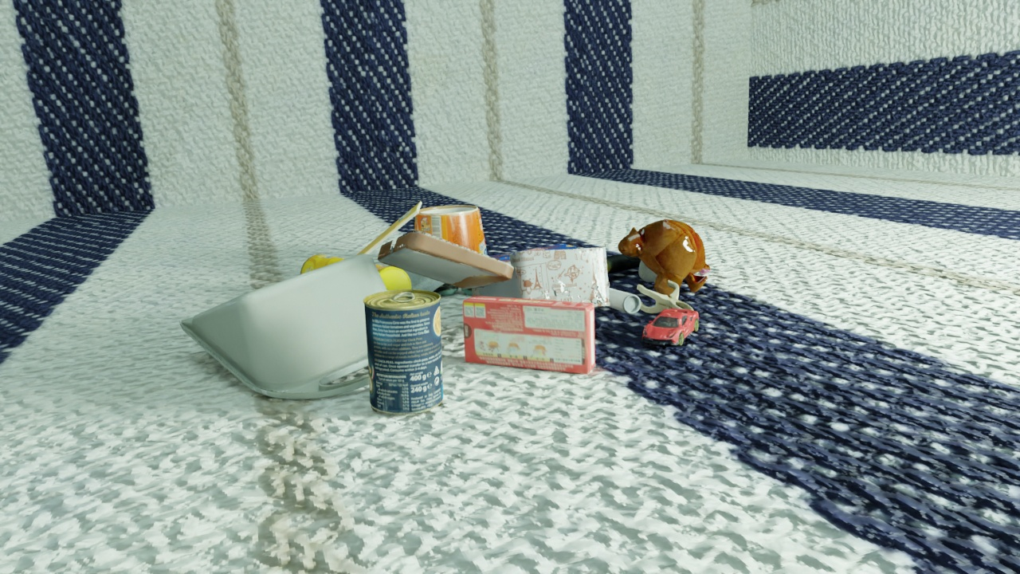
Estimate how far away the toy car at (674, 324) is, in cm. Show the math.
Edge pixels: (643, 327), (698, 327)
Real size ≈ 6.7 cm
Size in pixels = 698 - 643 = 55 px
Focal length ≈ 730 px
Depth = focal length * real size / size in pixels = 730 * 6.7 / 55 = 88.9 cm
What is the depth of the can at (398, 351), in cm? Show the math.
Edge pixels: (401, 290), (407, 413)
Real size ≈ 12.3 cm
Size in pixels = sqrt((407 - 401)^2 + (413 - 290)^2) = 123 px
Depth = focal length * real size / size in pixels = 730 * 12.3 / 123 = 73.0 cm
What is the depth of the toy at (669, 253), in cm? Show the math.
Edge pixels: (618, 250), (704, 250)
Real size ≈ 13.6 cm
Size in pixels = 704 - 618 = 86 px
Depth = focal length * real size / size in pixels = 730 * 13.6 / 86 = 115.4 cm
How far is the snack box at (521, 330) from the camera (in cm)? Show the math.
Edge pixels: (462, 330), (595, 339)
Real size ≈ 15.0 cm
Size in pixels = sqrt((595 - 462)^2 + (339 - 330)^2) = 133 px
Depth = focal length * real size / size in pixels = 730 * 15.0 / 133 = 82.3 cm
